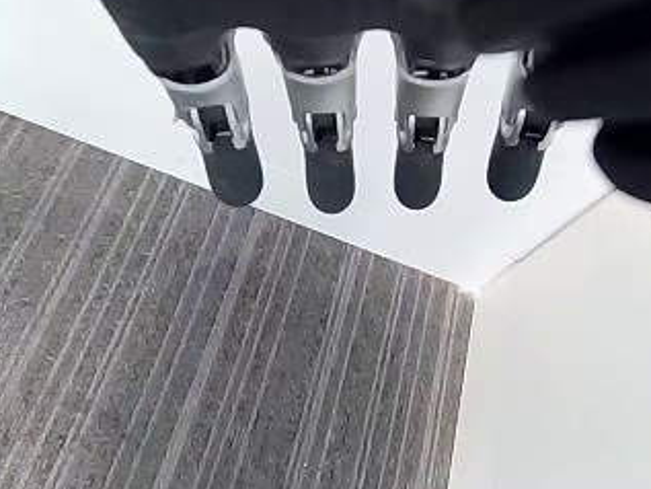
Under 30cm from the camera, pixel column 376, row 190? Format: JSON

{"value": false}

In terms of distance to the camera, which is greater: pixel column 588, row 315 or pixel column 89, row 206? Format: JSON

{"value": "pixel column 89, row 206"}

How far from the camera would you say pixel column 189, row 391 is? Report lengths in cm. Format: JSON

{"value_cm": 59.4}

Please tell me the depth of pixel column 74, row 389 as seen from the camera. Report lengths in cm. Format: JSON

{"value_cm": 56.8}

